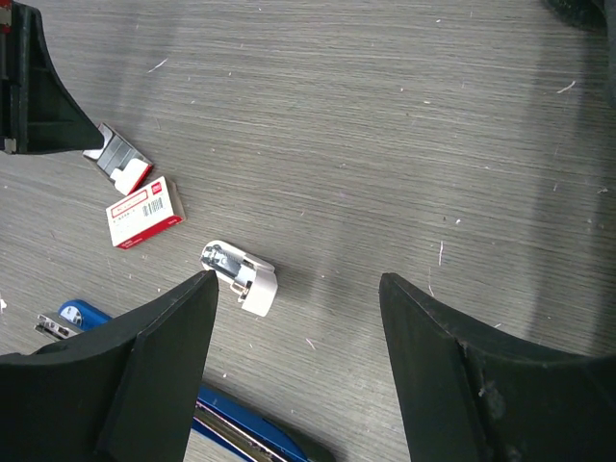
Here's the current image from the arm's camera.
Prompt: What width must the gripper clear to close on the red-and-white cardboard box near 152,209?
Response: 4.1 cm

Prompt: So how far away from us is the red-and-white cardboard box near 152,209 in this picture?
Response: 32.2 cm

